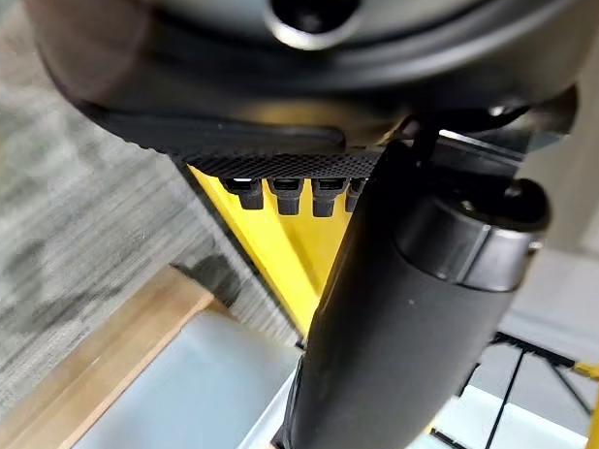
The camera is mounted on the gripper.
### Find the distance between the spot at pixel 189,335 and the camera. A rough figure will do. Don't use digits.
Fifty-nine centimetres

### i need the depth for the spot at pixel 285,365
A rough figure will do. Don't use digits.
Forty-six centimetres

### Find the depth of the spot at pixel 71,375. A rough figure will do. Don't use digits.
Fifty-nine centimetres

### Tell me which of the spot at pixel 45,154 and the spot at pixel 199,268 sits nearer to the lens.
The spot at pixel 45,154

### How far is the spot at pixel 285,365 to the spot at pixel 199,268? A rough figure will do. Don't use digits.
Forty-two centimetres

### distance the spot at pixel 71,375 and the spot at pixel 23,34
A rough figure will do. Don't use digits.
Sixty-one centimetres

